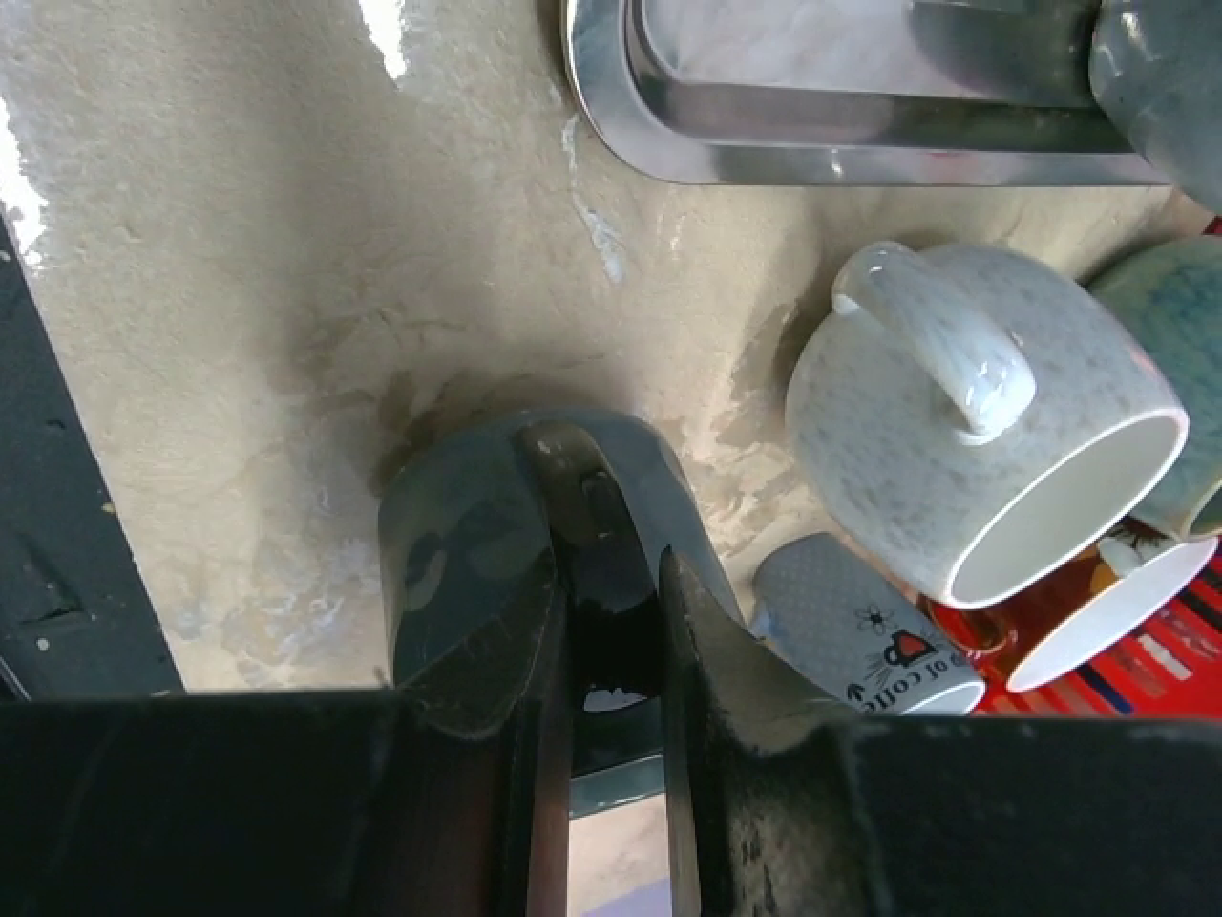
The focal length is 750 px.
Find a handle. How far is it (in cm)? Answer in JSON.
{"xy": [957, 342], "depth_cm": 15.3}
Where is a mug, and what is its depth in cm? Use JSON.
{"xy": [978, 419], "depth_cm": 16.1}
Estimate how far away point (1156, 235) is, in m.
0.289
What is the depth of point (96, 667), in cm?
20.9
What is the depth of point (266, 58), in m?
0.128
